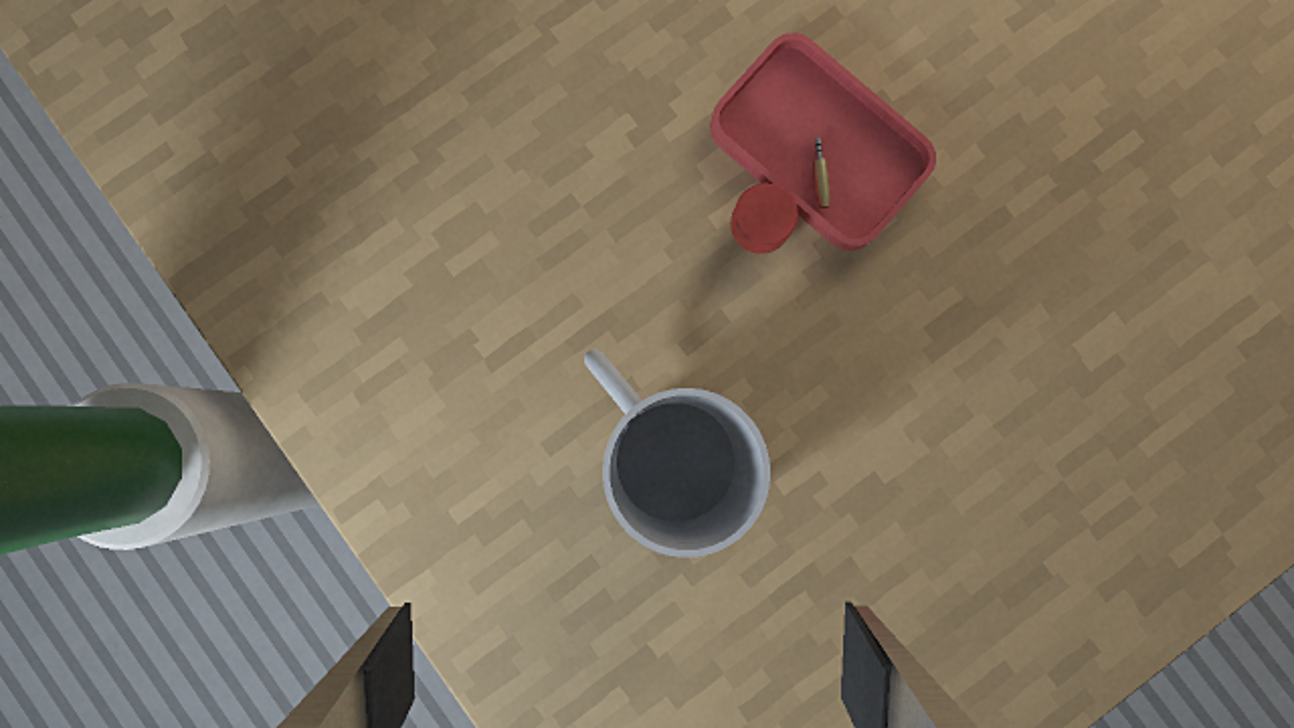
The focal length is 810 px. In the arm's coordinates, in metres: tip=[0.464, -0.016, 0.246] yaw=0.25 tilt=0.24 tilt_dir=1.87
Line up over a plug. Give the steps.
Plug: pixel (821, 176)
Where the gripper would land: (636, 497)
Gap right in the picture ≈ 0.105 m
Gap up in the picture ≈ 0.181 m
Picture right, in the arm's axes = (cos(yaw), sin(yaw)) = (cos(0.25), sin(0.25)) = (0.969, 0.247)
Picture up, in the arm's axes = (-sin(yaw), cos(yaw)) = (-0.247, 0.969)
Move = gap right · picture right + gap up · picture up = 0.105 · (0.969, 0.247) + 0.181 · (-0.247, 0.969) = (0.057, 0.201) m
Goal = tip + move = (0.464, -0.016) + (0.057, 0.201) = (0.521, 0.185) m
Length of the move = √(0.057² + 0.201²) = 0.209 m
Lined up to begin with (within 0.02 m)? 0.209 ≥ 0.02, so no
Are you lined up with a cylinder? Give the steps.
Cylinder: pixel (763, 219)
Where the gripper would land: (636, 497)
Gap right in the picture ≈ 0.069 m
Gap up in the picture ≈ 0.154 m
Picture right, in the arm's axes = (cos(yaw), sin(yaw)) = (cos(0.25), sin(0.25)) = (0.969, 0.247)
Picture up, in the arm's axes = (-sin(yaw), cos(yaw)) = (-0.247, 0.969)
Move = gap right · picture right + gap up · picture up = 0.069 · (0.969, 0.247) + 0.154 · (-0.247, 0.969) = (0.029, 0.166) m
Goal = tip + move = (0.464, -0.016) + (0.029, 0.166) = (0.493, 0.150) m
Length of the move = √(0.029² + 0.166²) = 0.169 m
Lined up (within 0.02 m)? 0.169 ≥ 0.02, so no
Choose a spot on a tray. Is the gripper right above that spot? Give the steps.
Tray: pixel (848, 128)
Where the gripper would land: (636, 497)
Gap right in the picture ≈ 0.122 m
Gap up in the picture ≈ 0.212 m
Picture right, in the arm's axes = (cos(yaw), sin(yaw)) = (cos(0.25), sin(0.25)) = (0.969, 0.247)
Picture up, in the arm's axes = (-sin(yaw), cos(yaw)) = (-0.247, 0.969)
Move = gap right · picture right + gap up · picture up = 0.122 · (0.969, 0.247) + 0.212 · (-0.247, 0.969) = (0.066, 0.236) m
Goal = tip + move = (0.464, -0.016) + (0.066, 0.236) = (0.530, 0.220) m
Length of the move = √(0.066² + 0.236²) = 0.245 m
Lined up (within 0.02 m)? 0.245 ≥ 0.02, so no
